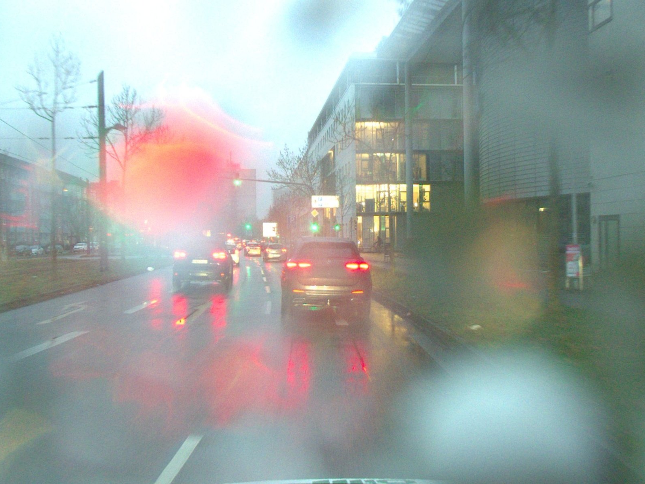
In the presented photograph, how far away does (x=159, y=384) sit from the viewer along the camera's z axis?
7095 mm

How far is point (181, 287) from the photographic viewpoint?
810 inches

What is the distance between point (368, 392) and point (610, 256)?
16622 millimetres

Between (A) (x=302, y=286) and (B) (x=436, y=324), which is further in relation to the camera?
(A) (x=302, y=286)

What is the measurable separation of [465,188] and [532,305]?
96.1 ft

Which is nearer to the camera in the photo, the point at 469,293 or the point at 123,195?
the point at 469,293

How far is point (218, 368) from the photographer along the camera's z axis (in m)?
8.11

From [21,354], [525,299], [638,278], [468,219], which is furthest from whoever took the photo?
[468,219]

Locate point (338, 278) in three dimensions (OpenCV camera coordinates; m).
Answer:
(0.30, 0.67, 12.53)

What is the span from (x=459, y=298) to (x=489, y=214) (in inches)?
1694

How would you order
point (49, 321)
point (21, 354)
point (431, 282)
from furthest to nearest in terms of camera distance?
point (431, 282) > point (49, 321) > point (21, 354)

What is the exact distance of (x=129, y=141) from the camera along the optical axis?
116 feet

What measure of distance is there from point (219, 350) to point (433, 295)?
777 centimetres

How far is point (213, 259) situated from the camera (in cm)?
2086

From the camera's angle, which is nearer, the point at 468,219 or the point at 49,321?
the point at 49,321

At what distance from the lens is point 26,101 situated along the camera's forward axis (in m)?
23.0

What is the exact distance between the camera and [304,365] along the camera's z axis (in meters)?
12.4

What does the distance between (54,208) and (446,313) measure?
50.8 feet

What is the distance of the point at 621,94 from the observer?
947 inches

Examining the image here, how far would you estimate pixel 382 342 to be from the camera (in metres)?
12.4

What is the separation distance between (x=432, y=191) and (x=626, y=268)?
5270 centimetres

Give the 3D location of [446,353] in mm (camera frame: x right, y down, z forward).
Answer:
(1783, 1527, 9372)

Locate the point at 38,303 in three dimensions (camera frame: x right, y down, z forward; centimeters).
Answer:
(-706, 147, 1628)
